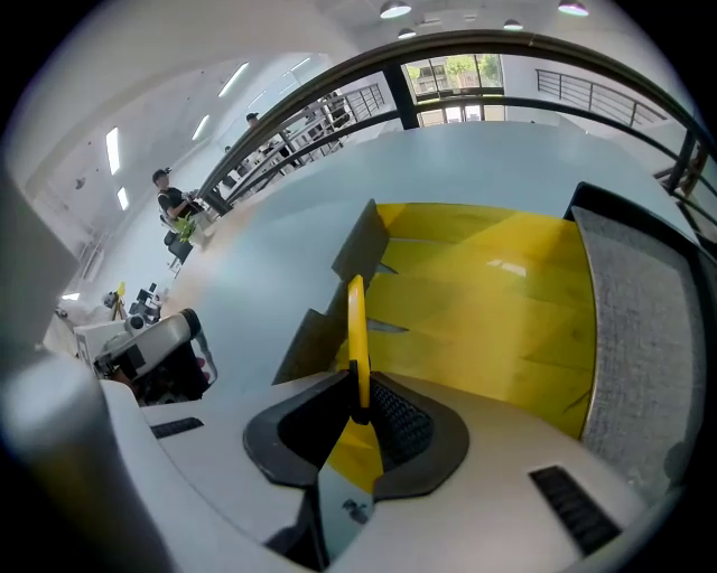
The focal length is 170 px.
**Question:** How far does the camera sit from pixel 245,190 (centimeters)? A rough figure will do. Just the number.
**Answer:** 102

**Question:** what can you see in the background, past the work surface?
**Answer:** a seated person, a green plant, ceiling lights, windows and railings

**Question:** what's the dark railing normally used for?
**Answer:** it keeps people from falling over an edge.

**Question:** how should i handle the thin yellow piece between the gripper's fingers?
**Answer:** hold it gently but securely so it doesn't bend or slip out.

